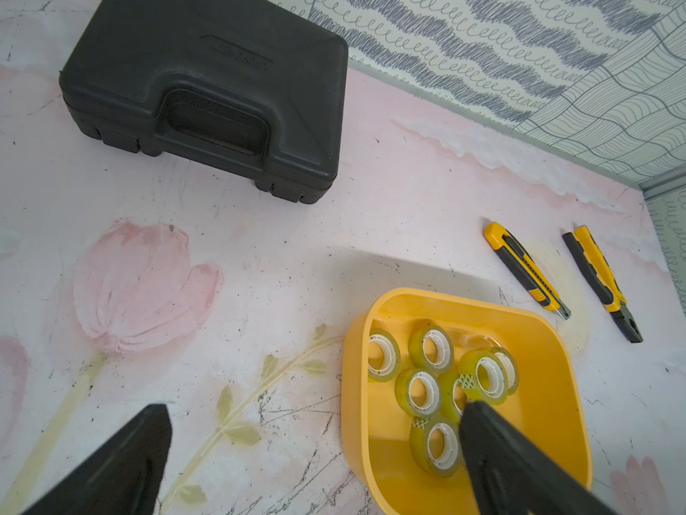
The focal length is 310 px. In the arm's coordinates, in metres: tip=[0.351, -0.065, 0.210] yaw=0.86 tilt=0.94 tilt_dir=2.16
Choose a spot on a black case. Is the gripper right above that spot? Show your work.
Black case: at (205, 85)
Going straight down, the gripper lands at: (238, 404)
Gap right in the image ≈ -0.060 m
Gap up in the image ≈ 0.237 m
Image right, in the arm's axes = (cos(yaw), sin(yaw)) = (cos(0.86), sin(0.86)) = (0.652, 0.758)
Image up, in the arm's axes = (-sin(yaw), cos(yaw)) = (-0.758, 0.652)
Move = gap right · image right + gap up · image up = -0.060 · (0.652, 0.758) + 0.237 · (-0.758, 0.652) = (-0.219, 0.109) m
New position = tip + move = (0.351, -0.065) + (-0.219, 0.109) = (0.132, 0.044) m
Distance to move = √((-0.219)² + 0.109²) = 0.245 m
Lined up (within 0.02 m)? 0.245 ≥ 0.02, so no
